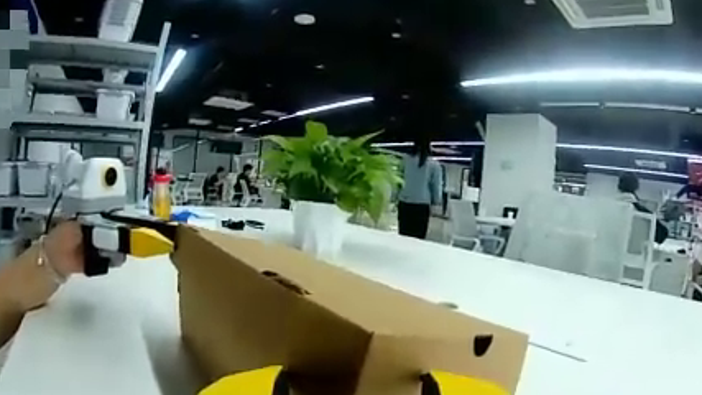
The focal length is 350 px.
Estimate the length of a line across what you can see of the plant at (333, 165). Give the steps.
Physical span ≈ 35.2 cm
Edge pixels: (272, 151), (400, 181)
Apparent span = √((400 − 272)² + (181 − 151)²) = 131 px
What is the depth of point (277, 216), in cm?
165.1
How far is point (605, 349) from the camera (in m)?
0.35
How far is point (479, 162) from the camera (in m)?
5.75
